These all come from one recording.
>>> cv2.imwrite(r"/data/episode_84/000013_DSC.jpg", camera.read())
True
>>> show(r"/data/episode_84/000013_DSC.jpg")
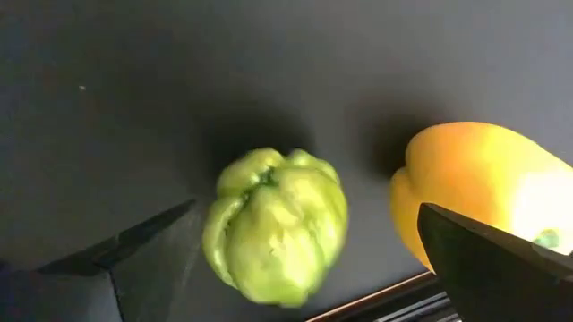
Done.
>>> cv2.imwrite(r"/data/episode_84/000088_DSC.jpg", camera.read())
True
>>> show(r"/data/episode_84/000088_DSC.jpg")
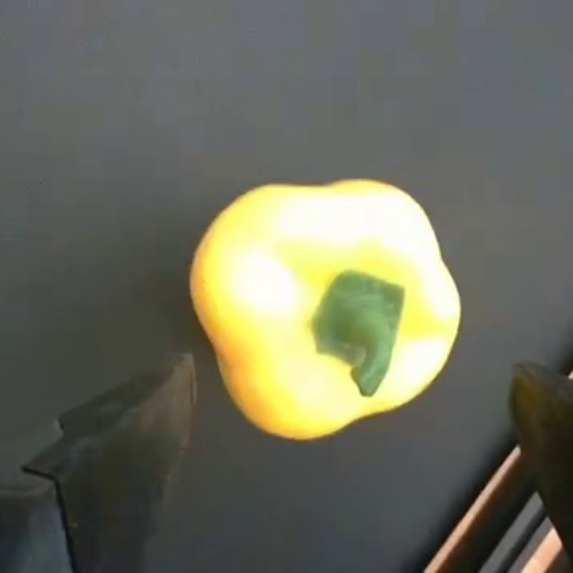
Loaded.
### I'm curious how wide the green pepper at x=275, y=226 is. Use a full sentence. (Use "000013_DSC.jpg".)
The width across the green pepper at x=275, y=226 works out to 5.9 centimeters.

